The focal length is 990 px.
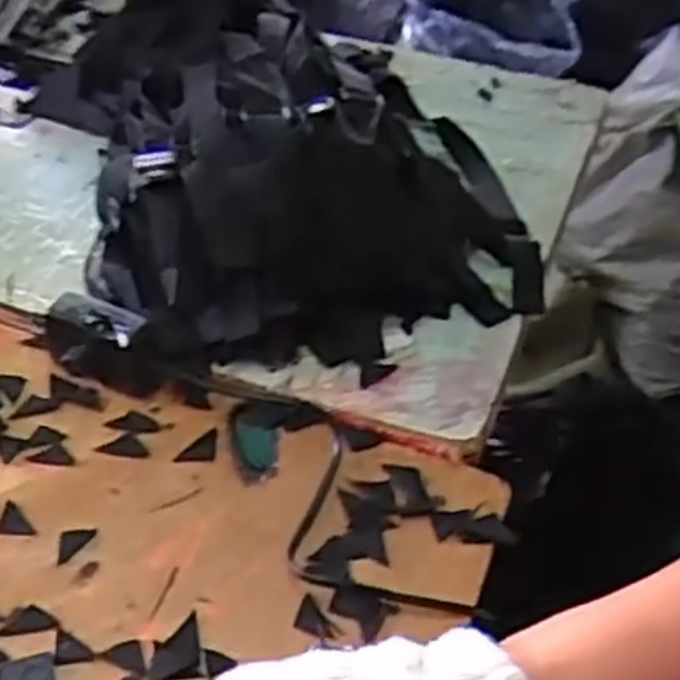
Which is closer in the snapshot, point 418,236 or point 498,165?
point 418,236

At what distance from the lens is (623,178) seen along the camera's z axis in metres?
1.537

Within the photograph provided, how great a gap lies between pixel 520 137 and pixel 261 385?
40.0 cm

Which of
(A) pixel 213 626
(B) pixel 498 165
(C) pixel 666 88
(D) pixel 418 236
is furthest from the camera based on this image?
(C) pixel 666 88

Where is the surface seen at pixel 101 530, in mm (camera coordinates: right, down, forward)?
(-140, 111, 573)

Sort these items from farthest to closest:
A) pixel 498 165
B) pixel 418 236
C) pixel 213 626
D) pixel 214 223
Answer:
pixel 498 165 > pixel 418 236 > pixel 214 223 > pixel 213 626

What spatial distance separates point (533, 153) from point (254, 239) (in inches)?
13.85

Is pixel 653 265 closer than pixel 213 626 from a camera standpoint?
No

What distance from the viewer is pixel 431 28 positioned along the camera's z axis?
1529 mm

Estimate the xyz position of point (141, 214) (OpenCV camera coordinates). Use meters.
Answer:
(-0.136, -0.086, 0.676)

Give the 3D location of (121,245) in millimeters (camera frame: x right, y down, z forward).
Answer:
(-153, -66, 689)

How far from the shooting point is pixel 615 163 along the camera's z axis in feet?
5.023

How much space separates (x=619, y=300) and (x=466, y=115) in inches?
30.24

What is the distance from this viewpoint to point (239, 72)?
2.274 feet

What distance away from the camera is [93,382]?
64.2 cm

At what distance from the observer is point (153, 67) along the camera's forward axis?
816 mm

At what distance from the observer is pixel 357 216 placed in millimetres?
678

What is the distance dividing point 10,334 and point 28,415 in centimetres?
8.0

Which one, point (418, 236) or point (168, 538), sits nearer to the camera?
point (168, 538)

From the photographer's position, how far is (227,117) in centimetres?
65.7

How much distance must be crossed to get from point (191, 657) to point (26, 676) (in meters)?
0.083

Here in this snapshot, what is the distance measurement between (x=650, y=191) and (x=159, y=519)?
45.90 inches

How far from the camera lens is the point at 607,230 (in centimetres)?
156.3
